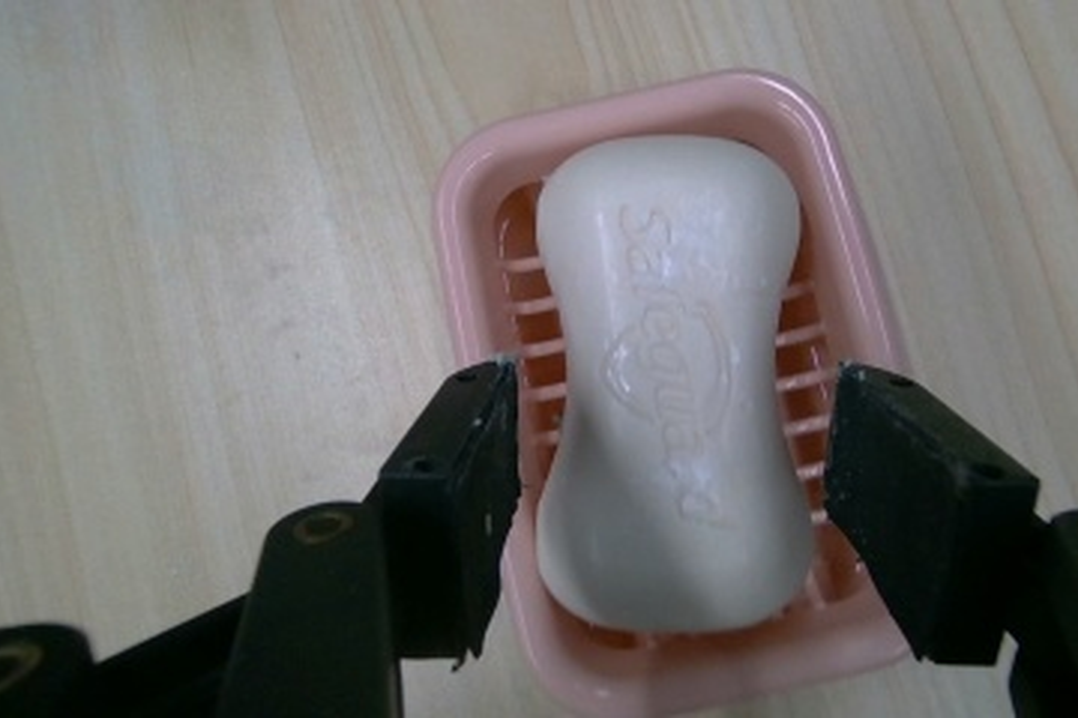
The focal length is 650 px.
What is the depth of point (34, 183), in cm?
16.7
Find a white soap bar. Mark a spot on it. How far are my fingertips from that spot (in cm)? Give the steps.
Where the fingertips would meet: at (660, 408), depth ≈ 11.2 cm
White soap bar: at (675, 551), depth ≈ 10.5 cm
Forward = object depth − fingertip depth = 10.5 − 11.2 = -0.7 cm
Right of the fingertips ≈ 0.2 cm
Down from the fingertips ≈ 2.3 cm
Distance = √(forward² + right² + down²) = √((-0.7)² + 0.2² + 2.3²) = 2.4 cm
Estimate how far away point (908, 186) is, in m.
0.161
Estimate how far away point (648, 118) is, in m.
0.130
